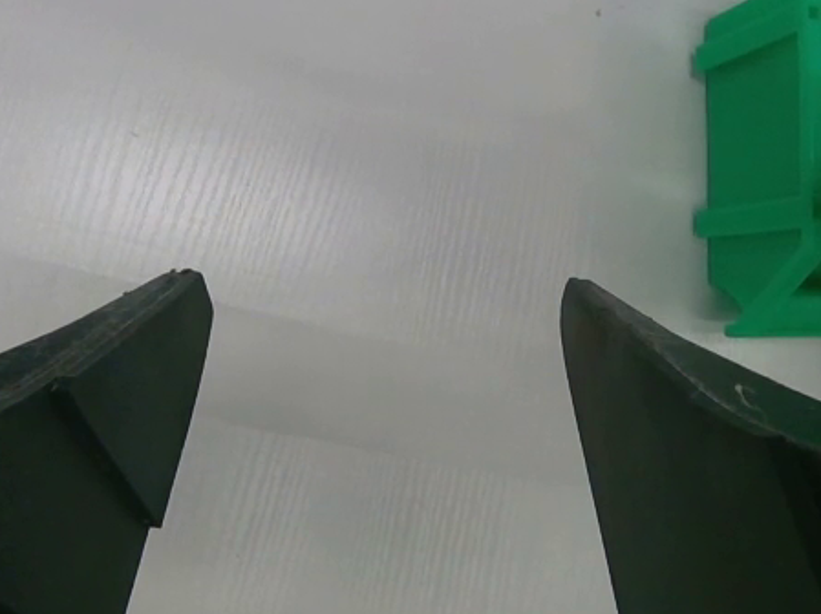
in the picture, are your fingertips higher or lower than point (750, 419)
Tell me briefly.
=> In the picture, the fingertips appear higher than point (750, 419).
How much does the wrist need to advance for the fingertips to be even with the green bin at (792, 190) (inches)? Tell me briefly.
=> 4.8 inches more.
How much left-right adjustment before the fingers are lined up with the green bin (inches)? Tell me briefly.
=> Approximately 6.8 inches right.
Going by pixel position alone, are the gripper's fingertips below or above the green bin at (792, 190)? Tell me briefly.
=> In the picture, the gripper's fingertips are below the green bin at (792, 190).
